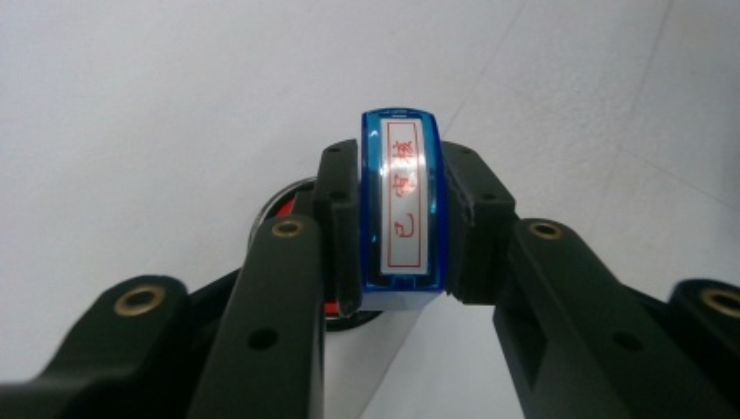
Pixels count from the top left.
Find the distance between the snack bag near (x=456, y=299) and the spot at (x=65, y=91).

I can't tell, because I don't see any snack bag.

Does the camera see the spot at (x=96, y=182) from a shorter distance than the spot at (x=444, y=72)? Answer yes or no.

yes

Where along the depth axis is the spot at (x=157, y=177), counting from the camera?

I'd say 178 mm.

